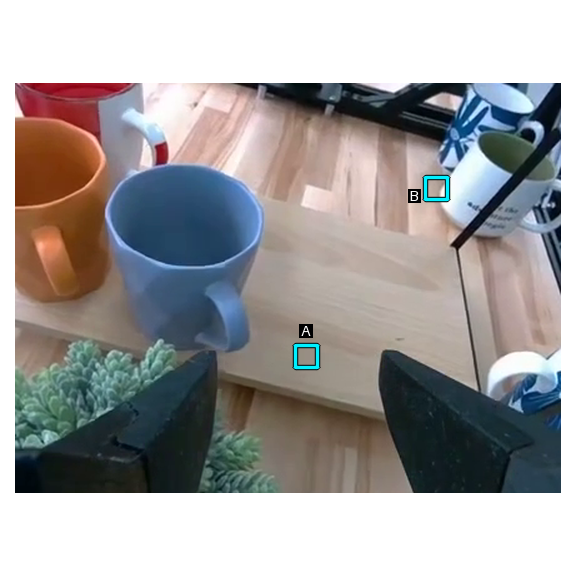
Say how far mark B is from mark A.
374 millimetres
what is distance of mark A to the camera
299 millimetres
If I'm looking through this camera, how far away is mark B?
564 millimetres
